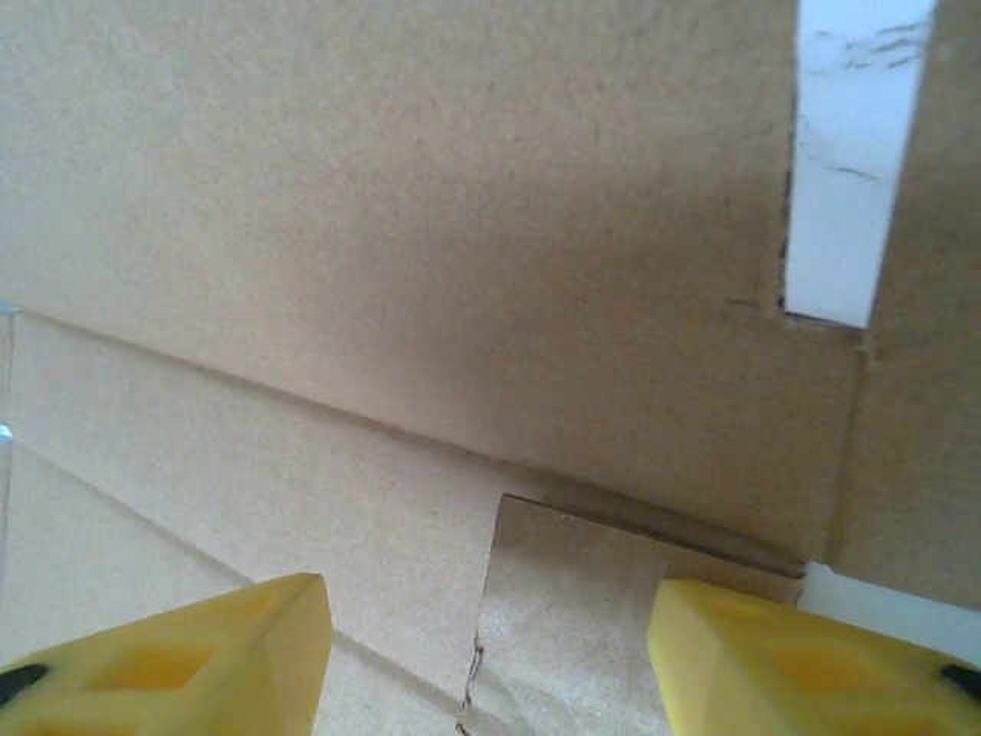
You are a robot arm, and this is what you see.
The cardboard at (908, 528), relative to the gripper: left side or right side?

right

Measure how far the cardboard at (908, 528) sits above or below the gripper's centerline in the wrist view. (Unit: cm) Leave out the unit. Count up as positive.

1.8

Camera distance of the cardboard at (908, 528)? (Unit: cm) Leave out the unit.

8.2

